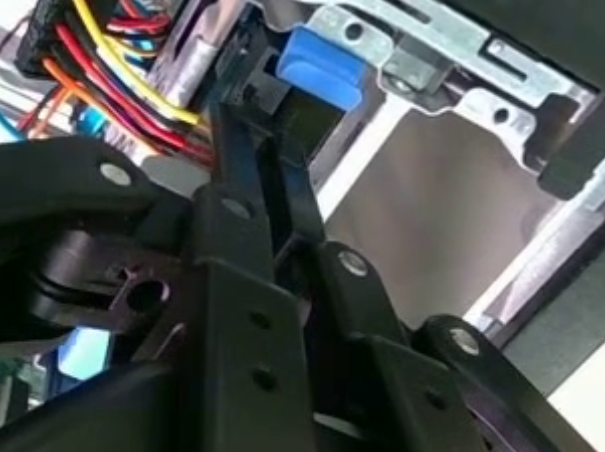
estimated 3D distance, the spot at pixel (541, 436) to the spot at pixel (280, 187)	6.0 centimetres
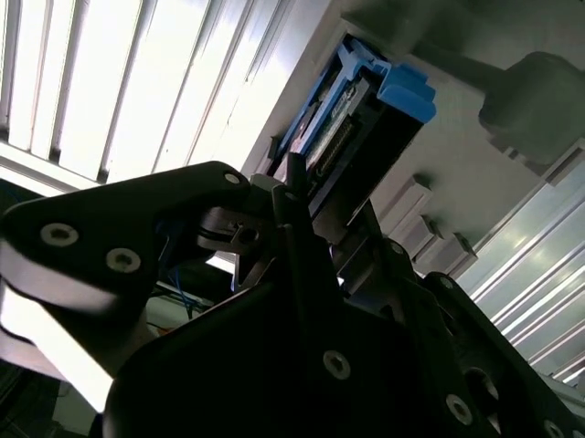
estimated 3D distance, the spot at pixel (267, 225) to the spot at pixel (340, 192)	3.4 centimetres
